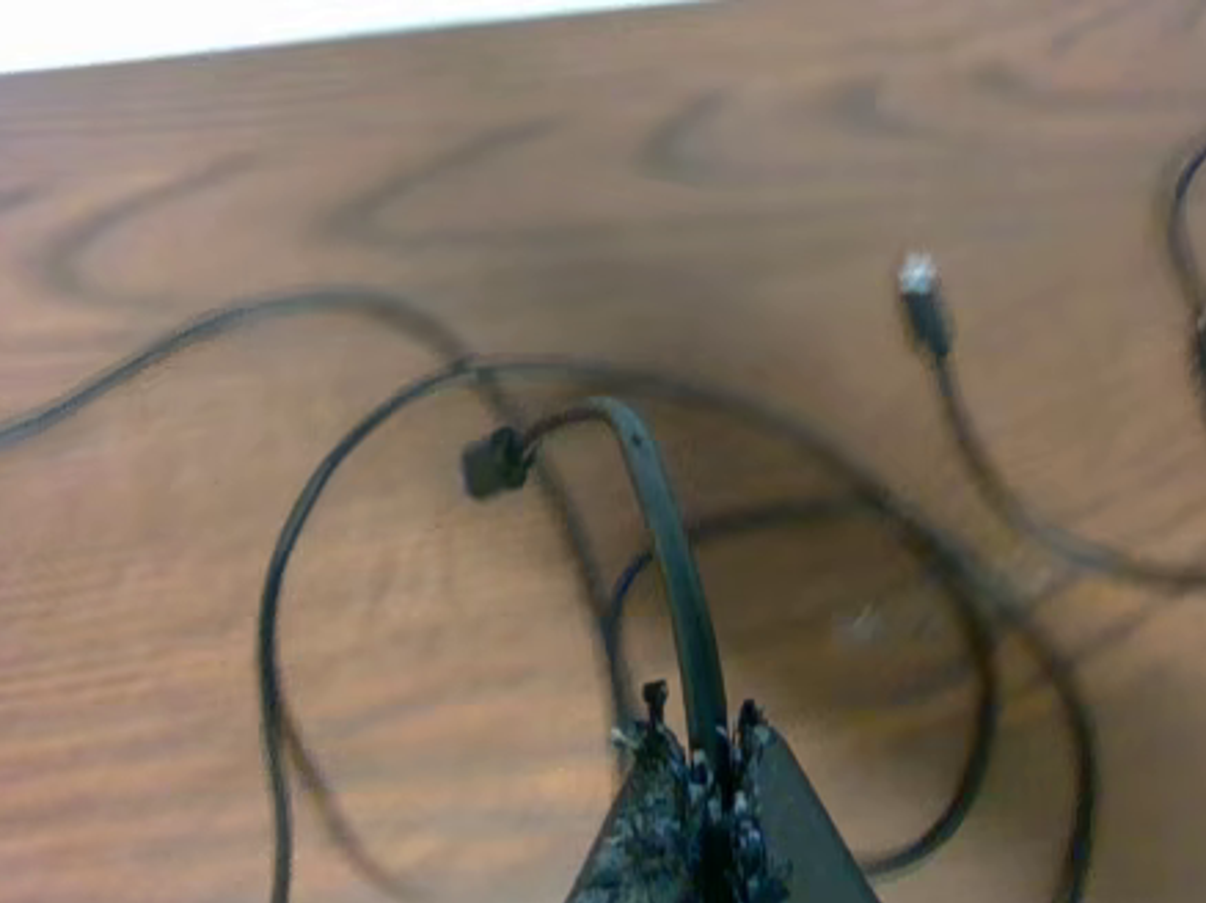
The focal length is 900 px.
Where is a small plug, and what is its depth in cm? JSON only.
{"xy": [494, 458], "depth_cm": 32.6}
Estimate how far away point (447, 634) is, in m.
0.302
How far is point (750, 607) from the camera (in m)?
0.316
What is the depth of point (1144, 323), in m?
0.381
